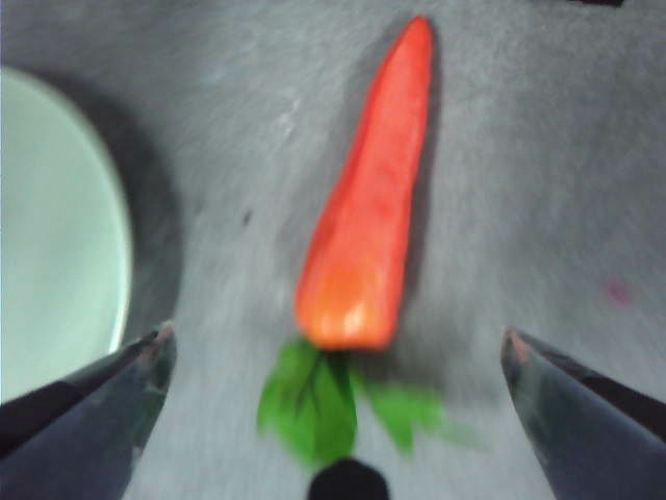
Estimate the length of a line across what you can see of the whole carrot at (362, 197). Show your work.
Physical size ~ 12.1 cm
Endpoints: (340, 349), (382, 62)
Size in pixels = sqrt((382 - 340)**2 + (349 - 62)**2) = 290 px
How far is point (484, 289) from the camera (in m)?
0.20
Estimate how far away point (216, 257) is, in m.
0.22
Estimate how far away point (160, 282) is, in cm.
22.1
